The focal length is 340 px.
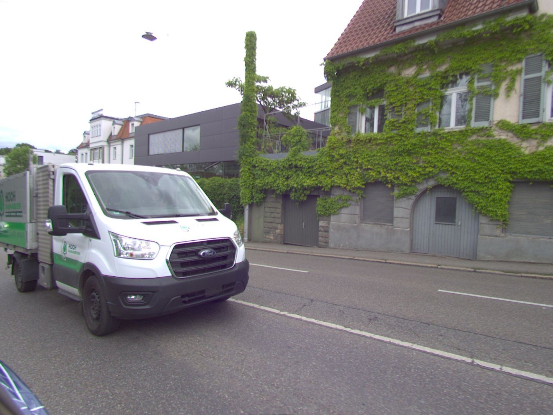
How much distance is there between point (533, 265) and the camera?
339 inches

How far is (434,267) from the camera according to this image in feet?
29.8

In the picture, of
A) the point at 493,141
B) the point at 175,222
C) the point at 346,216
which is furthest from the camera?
the point at 346,216

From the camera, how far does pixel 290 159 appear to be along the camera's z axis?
1416cm

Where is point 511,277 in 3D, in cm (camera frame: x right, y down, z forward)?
(526, 152, 763)

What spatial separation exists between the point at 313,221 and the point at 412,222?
4.09 metres

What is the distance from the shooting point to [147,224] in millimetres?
4875

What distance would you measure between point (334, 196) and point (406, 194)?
282 cm

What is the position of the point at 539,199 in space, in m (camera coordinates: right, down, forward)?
(6.97, -0.21, 8.99)

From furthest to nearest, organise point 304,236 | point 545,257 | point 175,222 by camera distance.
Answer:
point 304,236
point 545,257
point 175,222

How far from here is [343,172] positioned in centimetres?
1267

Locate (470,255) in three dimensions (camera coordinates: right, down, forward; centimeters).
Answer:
(576, 138, 1011)

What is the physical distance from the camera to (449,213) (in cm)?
1058

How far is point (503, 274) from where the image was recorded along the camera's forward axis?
26.1 feet

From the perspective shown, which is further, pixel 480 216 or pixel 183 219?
pixel 480 216

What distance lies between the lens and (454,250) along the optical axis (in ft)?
34.3

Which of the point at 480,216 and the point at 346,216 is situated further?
the point at 346,216

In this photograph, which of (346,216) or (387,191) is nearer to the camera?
(387,191)

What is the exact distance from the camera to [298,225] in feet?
47.8

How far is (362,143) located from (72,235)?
990 cm

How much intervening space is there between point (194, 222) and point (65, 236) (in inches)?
69.7

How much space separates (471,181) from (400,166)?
217 centimetres

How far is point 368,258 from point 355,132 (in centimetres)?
453
